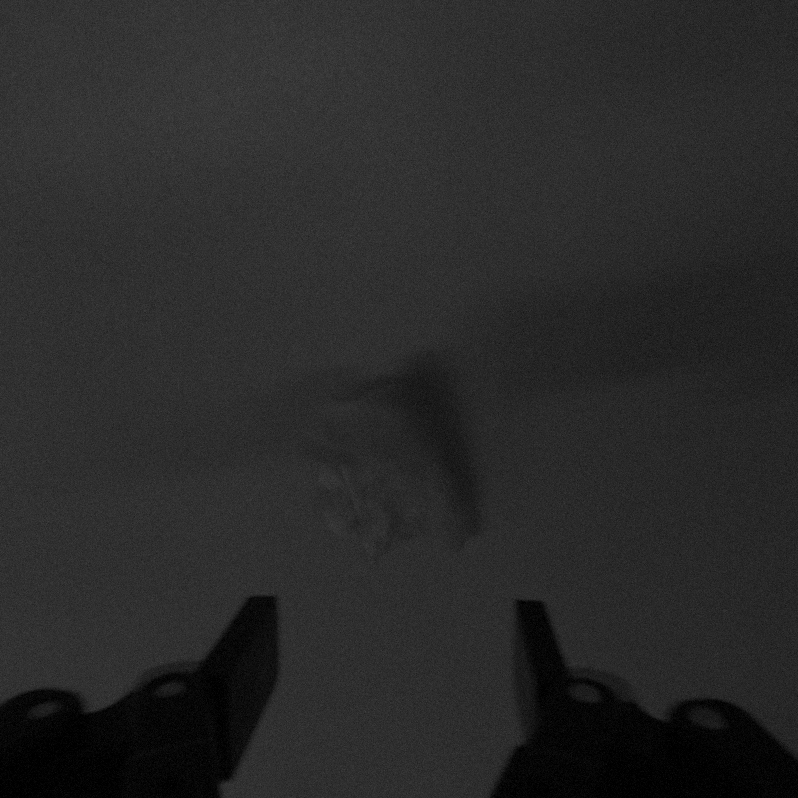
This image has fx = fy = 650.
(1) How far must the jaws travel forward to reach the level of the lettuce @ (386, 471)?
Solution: About 14.3 centimetres
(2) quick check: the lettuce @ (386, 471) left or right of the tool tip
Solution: Left
